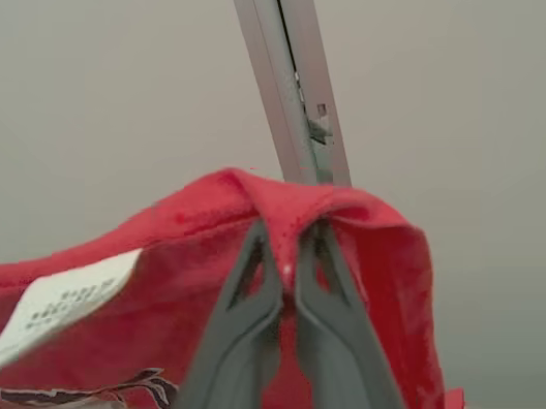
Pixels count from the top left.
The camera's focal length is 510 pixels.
### What's the spatial distance between the surface at [312, 120] and the surface at [53, 181]? In mm, please.
314 mm

### Estimate how far from the lens the surface at [8, 36] is. In mm, please.
527 mm

### How far back from the lens is the surface at [92, 137]? In mm, please.
558 mm

### From this vantage point, how far off is the surface at [312, 120]? In mm, please.
498 mm

### Where along the depth axis is the surface at [53, 181], counting from the camera? In mm, please.
596 mm

### Work out how far the surface at [59, 95] is from the camera's viewpoint. In mm, please.
545 mm

### How far off is the surface at [519, 381] from whoever took this picture? In mm, please.
572 mm

